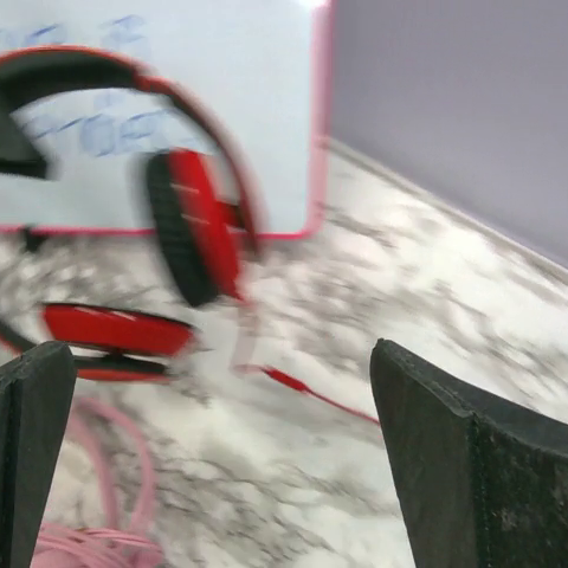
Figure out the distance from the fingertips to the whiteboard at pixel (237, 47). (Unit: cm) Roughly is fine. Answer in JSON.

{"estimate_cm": 41}

